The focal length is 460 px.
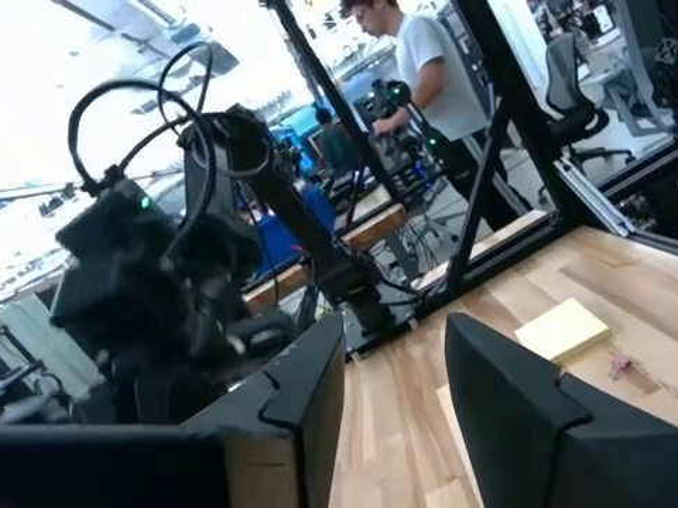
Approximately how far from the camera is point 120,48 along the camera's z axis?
422.6cm

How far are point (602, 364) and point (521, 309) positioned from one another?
0.571ft

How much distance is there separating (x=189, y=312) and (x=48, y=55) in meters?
4.37

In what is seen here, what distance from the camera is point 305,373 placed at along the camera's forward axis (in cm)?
7.3

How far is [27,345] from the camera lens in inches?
159.83

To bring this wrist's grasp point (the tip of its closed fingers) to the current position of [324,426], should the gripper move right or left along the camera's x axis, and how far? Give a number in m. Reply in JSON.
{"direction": "left", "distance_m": 0.018}

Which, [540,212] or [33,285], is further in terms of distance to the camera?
[33,285]

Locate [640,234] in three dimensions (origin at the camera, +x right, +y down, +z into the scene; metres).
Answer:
(0.396, -0.025, 0.578)

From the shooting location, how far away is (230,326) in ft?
0.95

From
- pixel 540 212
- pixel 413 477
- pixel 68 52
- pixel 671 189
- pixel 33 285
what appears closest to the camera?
pixel 413 477

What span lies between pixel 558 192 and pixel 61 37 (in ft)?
13.84

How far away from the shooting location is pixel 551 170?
0.68 m

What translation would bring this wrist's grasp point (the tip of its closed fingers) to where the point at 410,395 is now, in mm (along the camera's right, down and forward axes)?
(74, 158, 459)

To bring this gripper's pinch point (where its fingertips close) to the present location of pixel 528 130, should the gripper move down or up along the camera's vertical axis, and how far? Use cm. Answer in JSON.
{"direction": "up", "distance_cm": 20.4}

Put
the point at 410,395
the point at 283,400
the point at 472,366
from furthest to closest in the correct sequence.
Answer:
the point at 410,395
the point at 472,366
the point at 283,400

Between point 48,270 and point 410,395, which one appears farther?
point 48,270

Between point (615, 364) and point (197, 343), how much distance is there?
372 millimetres

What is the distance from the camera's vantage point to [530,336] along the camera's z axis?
50.7 centimetres

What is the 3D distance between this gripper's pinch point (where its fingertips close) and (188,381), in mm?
202

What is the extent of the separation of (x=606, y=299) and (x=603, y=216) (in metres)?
0.17

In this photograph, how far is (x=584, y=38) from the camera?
2956 millimetres

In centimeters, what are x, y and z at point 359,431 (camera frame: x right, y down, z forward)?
(2.6, 22.1, 56.6)

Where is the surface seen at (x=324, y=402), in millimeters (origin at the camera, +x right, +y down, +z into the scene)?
(-2, 24, 73)

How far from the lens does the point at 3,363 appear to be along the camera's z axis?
150.36 inches

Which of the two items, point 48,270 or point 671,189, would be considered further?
point 48,270

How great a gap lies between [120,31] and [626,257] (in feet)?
14.87

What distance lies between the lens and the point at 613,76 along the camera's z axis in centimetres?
218.6
